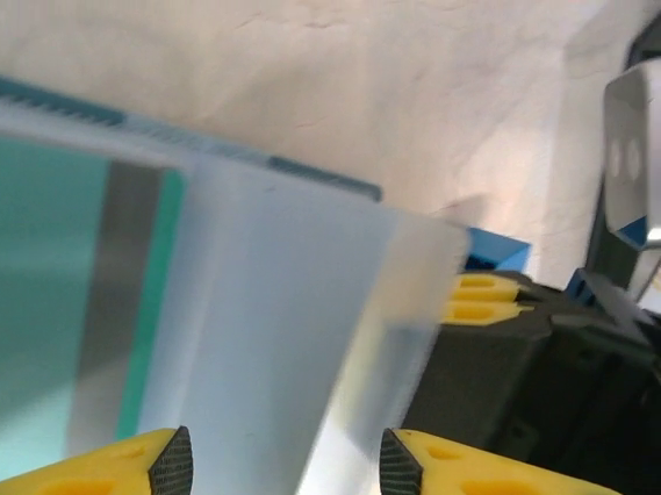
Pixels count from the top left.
Q: tool tip to the teal-green card @ x=11, y=291, in tool frame
(Unit: mm)
A: 53 to the left, 32 up, 10 forward
